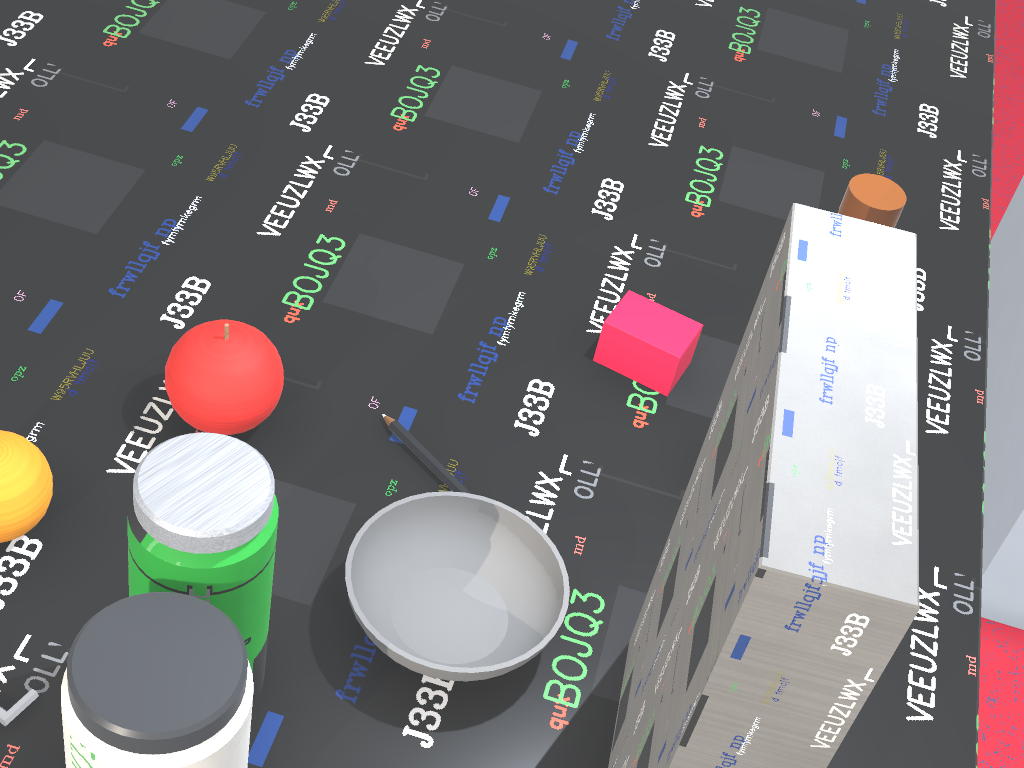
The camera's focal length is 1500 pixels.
Say the depth of the spot at x=277, y=9.
Options: 1.217 metres | 2.192 metres
1.217 metres

how far away is the jar at x=157, y=687 from the camera in this shot
Options: 0.607 metres | 0.315 metres
0.607 metres

Give me the direct distance from the block at x=647, y=342 to the bowl at x=456, y=585.
Options: 0.218 metres | 0.315 metres
0.218 metres

Distance of the spot at x=487, y=405 from camera < 0.5 metres?
Options: No | Yes
No

